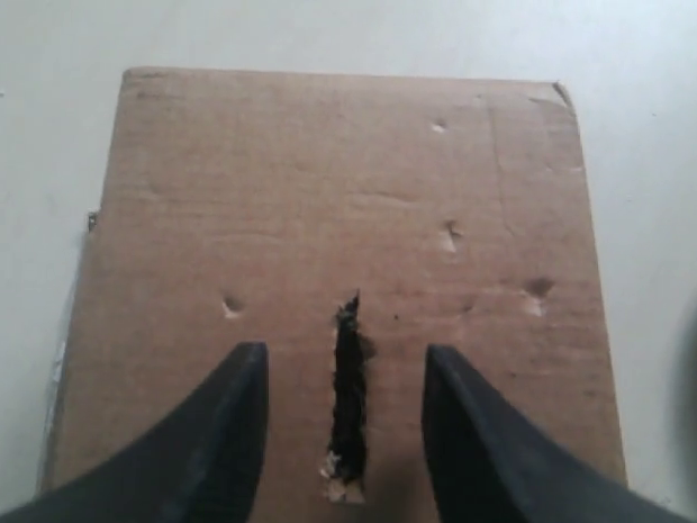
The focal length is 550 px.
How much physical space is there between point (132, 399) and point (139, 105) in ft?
0.273

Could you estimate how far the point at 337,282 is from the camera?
146mm

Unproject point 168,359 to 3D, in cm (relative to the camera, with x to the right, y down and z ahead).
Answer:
(-4.5, 2.4, 14.0)

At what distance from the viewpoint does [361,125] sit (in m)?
0.159

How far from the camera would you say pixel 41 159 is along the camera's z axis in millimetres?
273

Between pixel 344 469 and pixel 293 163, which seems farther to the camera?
pixel 293 163

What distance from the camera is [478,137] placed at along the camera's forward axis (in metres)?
0.158

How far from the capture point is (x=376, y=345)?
14.1 centimetres

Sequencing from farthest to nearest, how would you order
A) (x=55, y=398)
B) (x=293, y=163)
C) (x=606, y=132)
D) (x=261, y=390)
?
(x=606, y=132), (x=55, y=398), (x=293, y=163), (x=261, y=390)

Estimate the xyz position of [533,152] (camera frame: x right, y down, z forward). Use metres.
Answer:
(0.053, -0.031, 0.157)

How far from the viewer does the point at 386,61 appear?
291 mm

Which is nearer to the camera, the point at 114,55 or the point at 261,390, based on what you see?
the point at 261,390

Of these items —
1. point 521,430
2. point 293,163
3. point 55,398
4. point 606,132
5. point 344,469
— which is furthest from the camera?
point 606,132

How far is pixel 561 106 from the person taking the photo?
0.531ft

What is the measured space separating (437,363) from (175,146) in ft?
0.321

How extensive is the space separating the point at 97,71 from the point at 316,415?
240 mm

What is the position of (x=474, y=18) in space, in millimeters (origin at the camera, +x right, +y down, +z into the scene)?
(69, -133, 301)

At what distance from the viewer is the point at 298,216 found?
0.496ft

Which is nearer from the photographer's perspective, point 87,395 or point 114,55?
point 87,395

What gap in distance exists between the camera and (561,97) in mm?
163

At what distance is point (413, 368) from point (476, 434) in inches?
2.19

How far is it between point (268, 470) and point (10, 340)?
173mm

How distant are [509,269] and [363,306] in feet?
0.132
